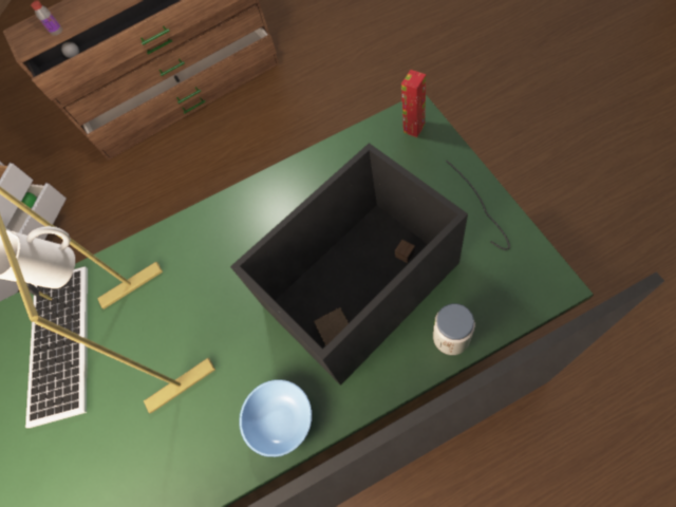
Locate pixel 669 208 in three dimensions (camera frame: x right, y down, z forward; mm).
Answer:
(1206, -164, 1770)

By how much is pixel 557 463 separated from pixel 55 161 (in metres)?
2.382

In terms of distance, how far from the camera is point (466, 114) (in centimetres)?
208.7

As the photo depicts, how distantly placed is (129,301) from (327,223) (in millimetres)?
522

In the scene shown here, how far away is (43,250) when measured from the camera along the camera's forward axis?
0.816m

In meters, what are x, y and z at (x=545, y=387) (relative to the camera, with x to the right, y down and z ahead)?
(0.666, 0.428, 1.568)

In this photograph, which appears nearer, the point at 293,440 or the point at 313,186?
the point at 293,440

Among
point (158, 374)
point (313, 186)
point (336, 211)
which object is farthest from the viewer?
point (313, 186)

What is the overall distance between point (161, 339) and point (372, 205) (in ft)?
1.908

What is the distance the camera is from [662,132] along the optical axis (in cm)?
191.1

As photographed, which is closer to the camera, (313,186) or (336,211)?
(336,211)

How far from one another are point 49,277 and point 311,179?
2.122 feet

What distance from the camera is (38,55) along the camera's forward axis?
1.868 metres

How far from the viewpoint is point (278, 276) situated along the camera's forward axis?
3.527ft

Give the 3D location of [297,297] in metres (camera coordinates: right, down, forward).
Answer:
(-0.093, 0.100, 1.132)

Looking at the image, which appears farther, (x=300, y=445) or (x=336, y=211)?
(x=336, y=211)

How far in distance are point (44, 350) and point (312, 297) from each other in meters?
0.627

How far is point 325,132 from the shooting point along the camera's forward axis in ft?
7.068

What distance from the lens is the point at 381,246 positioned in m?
1.157

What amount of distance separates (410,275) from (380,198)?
1.026 feet

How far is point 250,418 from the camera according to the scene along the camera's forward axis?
1.012 m

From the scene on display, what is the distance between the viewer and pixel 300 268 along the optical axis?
112.8 centimetres

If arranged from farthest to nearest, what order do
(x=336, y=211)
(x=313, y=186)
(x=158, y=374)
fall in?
1. (x=313, y=186)
2. (x=336, y=211)
3. (x=158, y=374)
